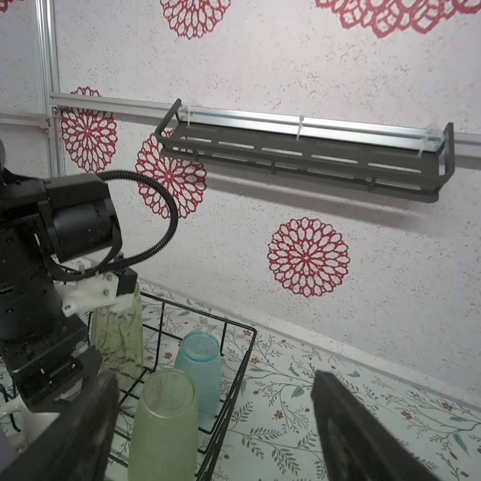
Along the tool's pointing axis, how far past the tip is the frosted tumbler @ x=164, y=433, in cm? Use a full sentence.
The remaining forward travel before the fingers are even with the frosted tumbler @ x=164, y=433 is 8.7 centimetres.
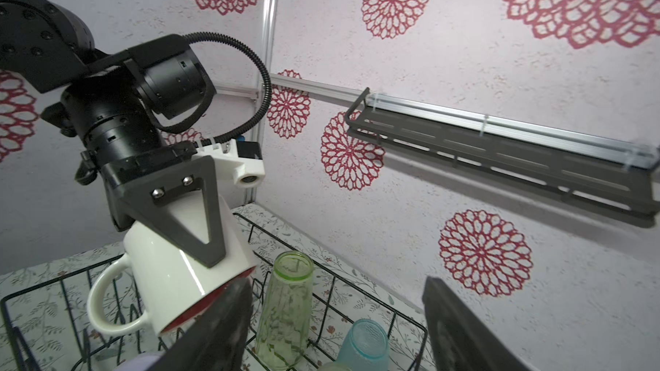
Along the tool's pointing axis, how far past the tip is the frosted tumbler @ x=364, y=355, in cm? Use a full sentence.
The remaining forward travel before the fingers are even with the frosted tumbler @ x=364, y=355 is 10.4 centimetres.
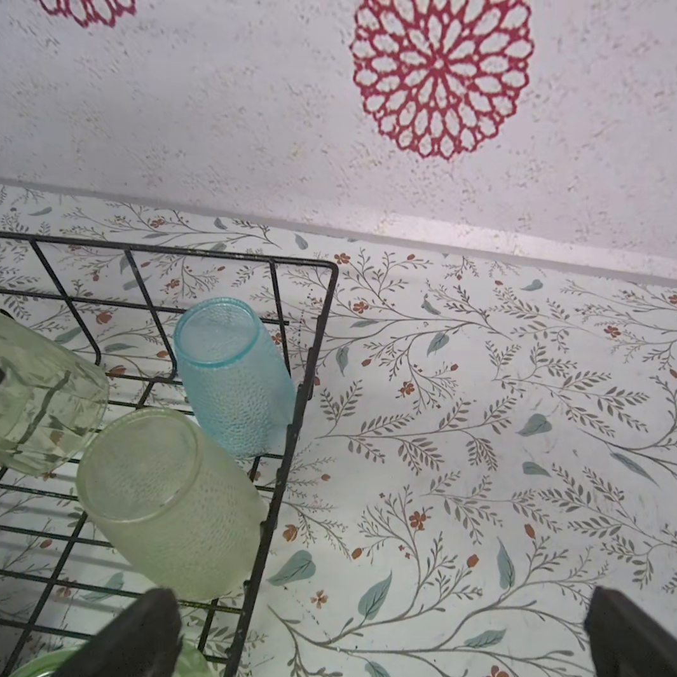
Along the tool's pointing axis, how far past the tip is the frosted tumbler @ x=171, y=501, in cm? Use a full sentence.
The remaining forward travel before the fingers are even with the frosted tumbler @ x=171, y=501 is 8.7 centimetres.
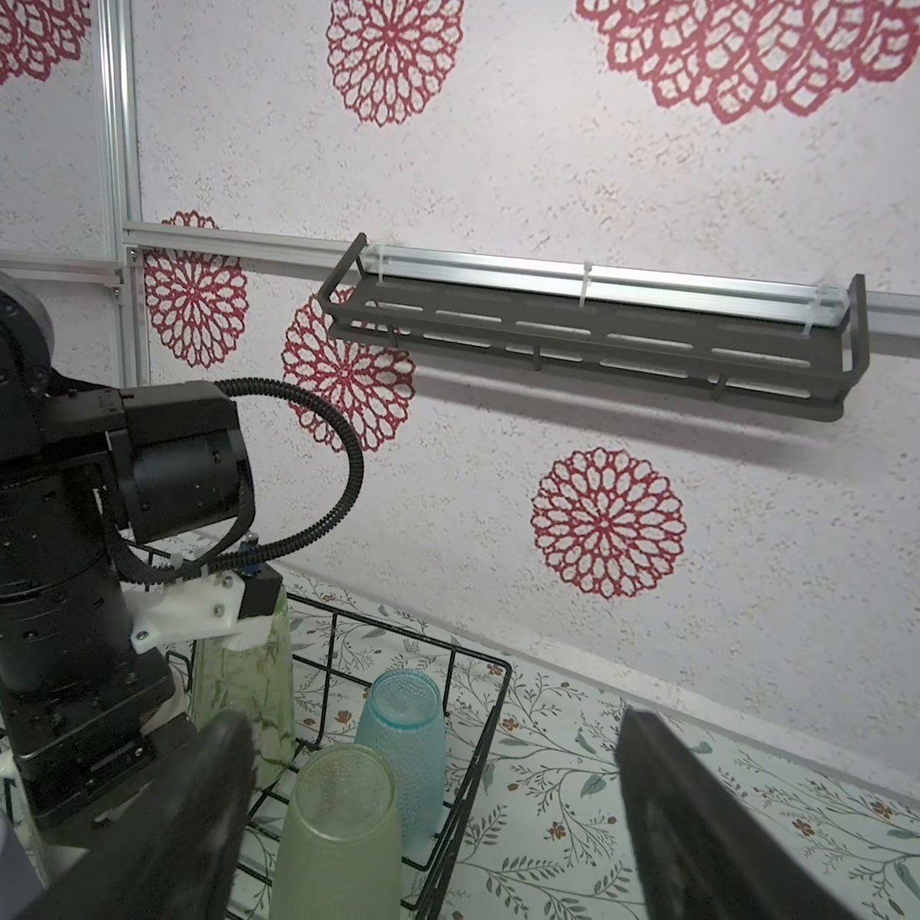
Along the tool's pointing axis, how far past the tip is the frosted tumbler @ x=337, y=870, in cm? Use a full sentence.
The remaining forward travel before the fingers are even with the frosted tumbler @ x=337, y=870 is 8.0 centimetres.
